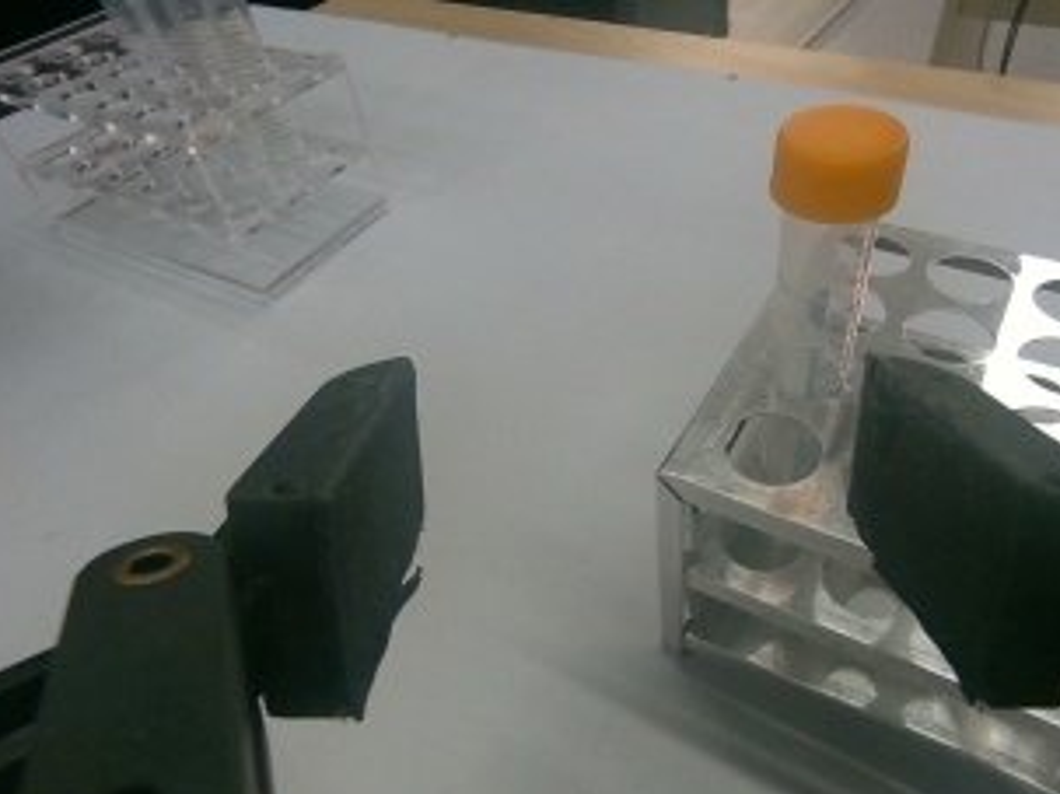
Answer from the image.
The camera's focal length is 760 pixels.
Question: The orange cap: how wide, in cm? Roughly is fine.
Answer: 2 cm.

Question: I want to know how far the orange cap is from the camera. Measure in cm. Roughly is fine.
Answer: 12 cm.

